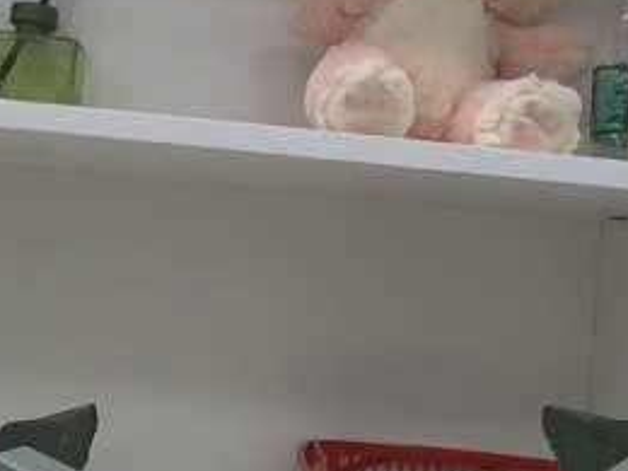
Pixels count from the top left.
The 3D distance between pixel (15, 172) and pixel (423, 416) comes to 16.4 inches.
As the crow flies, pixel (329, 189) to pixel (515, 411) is 10.4 inches.
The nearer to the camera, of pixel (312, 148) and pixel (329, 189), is pixel (312, 148).
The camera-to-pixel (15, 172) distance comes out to 32.1 inches.
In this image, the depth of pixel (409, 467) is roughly 32.5 inches.
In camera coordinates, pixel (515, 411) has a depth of 33.3 inches.
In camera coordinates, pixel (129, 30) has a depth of 32.8 inches.
